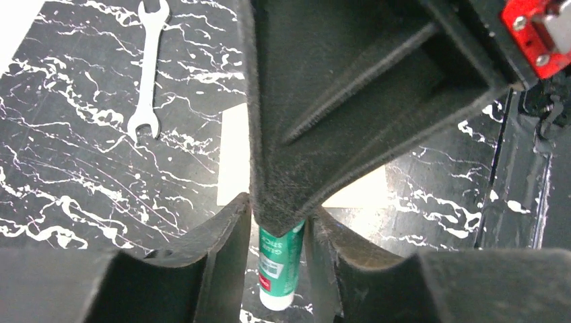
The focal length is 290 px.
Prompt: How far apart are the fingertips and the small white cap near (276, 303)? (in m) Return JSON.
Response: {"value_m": 0.05}

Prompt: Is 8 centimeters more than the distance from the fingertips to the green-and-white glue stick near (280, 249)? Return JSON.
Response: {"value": true}

